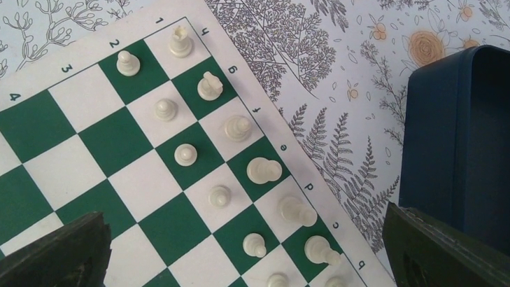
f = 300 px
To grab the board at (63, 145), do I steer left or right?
left
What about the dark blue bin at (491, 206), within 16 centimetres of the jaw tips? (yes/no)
no
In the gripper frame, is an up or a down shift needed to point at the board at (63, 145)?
down
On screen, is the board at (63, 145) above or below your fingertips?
above
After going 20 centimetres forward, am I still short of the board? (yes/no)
no
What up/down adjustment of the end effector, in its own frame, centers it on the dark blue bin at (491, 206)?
down: 11.7 centimetres
